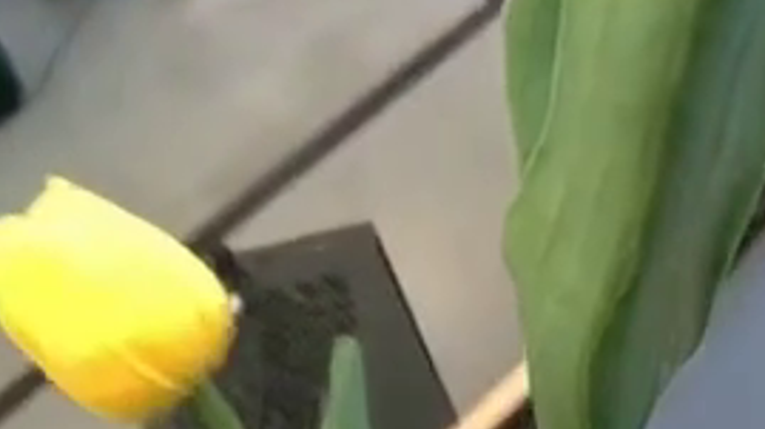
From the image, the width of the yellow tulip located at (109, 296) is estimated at 45mm.
